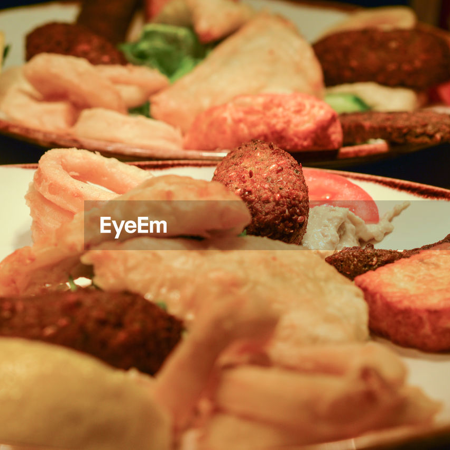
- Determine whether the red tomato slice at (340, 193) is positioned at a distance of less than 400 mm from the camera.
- Yes
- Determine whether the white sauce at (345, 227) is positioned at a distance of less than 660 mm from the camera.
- Yes
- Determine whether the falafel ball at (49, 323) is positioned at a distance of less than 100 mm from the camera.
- No
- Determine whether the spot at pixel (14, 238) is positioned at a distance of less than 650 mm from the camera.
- Yes
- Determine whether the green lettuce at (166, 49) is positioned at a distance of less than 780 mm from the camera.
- Yes
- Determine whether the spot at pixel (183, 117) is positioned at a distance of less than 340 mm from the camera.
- No
